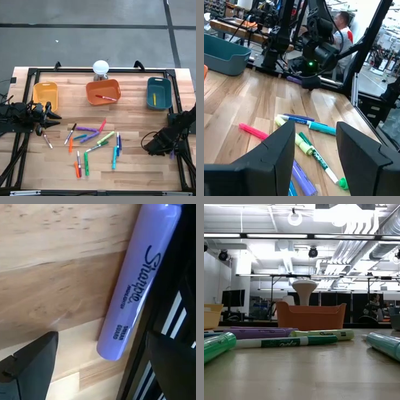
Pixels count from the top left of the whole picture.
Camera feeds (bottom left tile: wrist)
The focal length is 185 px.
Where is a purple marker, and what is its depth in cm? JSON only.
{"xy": [139, 283], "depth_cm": 9.5}
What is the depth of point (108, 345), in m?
0.119
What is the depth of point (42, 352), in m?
0.081
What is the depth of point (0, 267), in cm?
7.1
